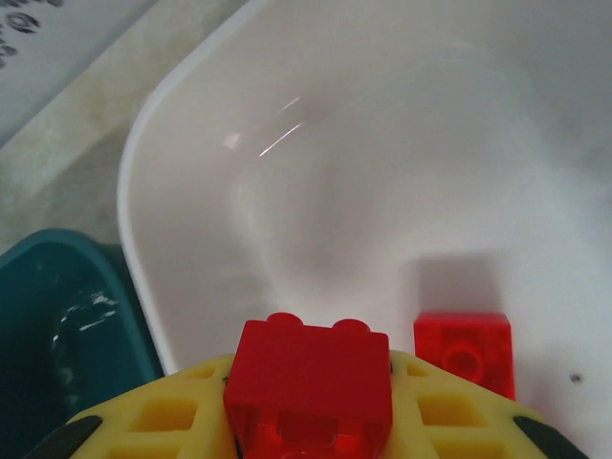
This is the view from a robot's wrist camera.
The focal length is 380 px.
**How far away does the red lego seen at [311, 382] sit from the point where this was shot? Measure in millimetres. Just the number.**
65

**Find the distance between point [251, 282] and the camera. Measure in millimetres. Just the number.**
178

**Which is the more faraway one, point [1, 305] or point [562, 32]?**
point [1, 305]

**distance from camera to point [449, 44]? Measure in millimetres. Just the number.**
144

**If I'm looking through this camera, how far away is point [205, 88]? Measure in millimetres. Just the number.**
135

